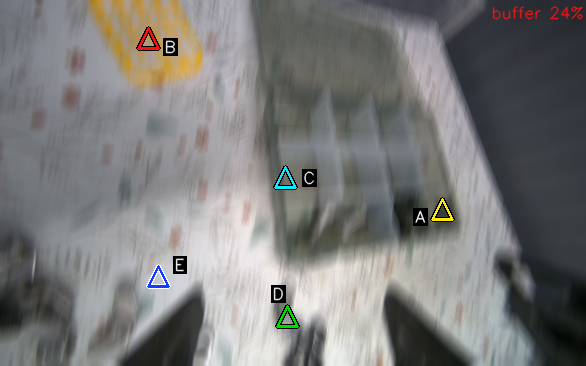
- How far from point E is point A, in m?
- 0.415m
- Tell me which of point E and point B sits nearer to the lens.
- point E
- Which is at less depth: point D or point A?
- point D
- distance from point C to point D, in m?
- 0.155m
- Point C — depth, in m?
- 0.281m
